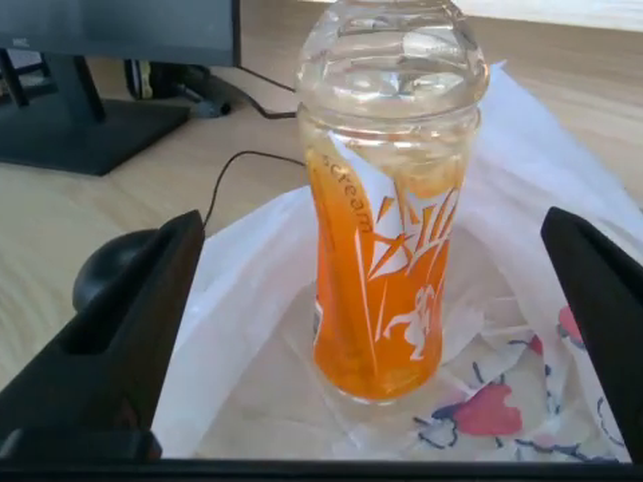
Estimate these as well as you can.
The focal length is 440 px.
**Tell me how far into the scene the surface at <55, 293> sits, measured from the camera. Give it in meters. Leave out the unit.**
0.304

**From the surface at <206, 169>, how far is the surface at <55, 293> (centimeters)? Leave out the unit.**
19.4

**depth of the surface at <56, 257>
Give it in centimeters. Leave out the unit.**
33.7

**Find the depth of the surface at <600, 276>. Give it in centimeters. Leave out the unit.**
9.3

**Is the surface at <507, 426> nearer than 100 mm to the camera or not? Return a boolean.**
False

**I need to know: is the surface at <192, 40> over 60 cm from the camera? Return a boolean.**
False

